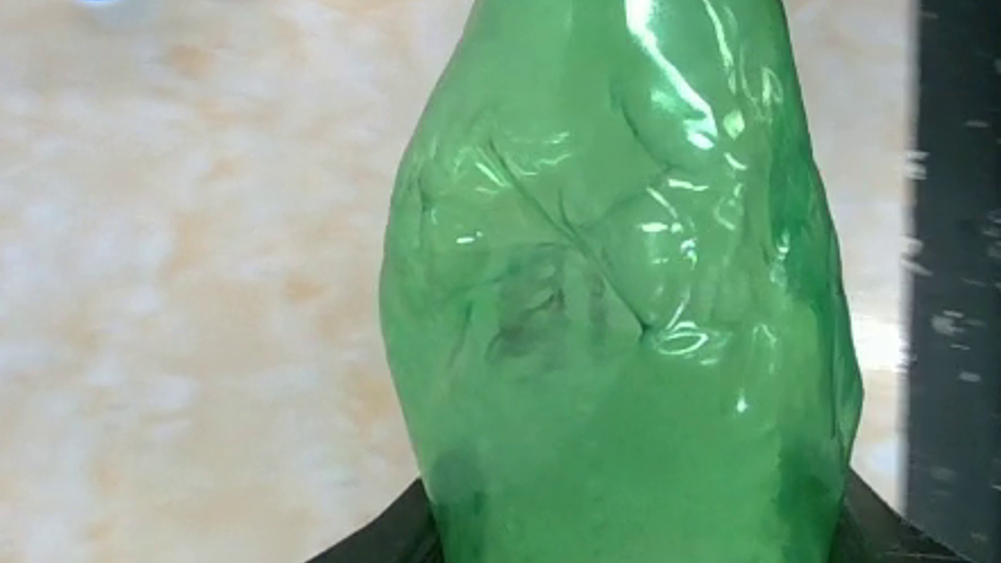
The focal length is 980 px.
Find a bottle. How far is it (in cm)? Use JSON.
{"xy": [616, 305], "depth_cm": 9.2}
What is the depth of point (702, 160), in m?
0.09
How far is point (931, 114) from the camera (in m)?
0.35
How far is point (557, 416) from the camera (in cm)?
9.6
